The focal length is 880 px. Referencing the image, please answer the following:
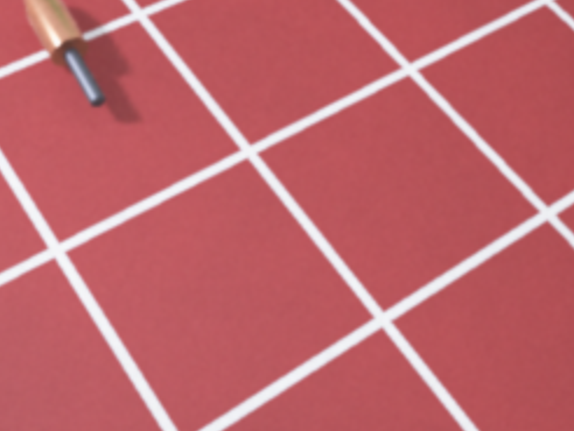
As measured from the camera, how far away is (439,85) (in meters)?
0.236

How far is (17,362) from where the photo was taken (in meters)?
0.182

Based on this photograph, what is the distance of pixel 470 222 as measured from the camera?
215 mm

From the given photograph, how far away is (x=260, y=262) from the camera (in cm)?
20.2

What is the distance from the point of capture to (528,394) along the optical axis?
0.194 m

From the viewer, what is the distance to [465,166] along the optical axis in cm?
22.3

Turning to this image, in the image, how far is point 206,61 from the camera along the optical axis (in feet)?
0.753

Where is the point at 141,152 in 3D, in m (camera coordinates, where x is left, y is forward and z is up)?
(0.035, 0.212, 0.015)

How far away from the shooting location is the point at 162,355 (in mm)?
187

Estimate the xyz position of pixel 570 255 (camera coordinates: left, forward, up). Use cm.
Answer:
(-6.7, 21.4, -0.9)

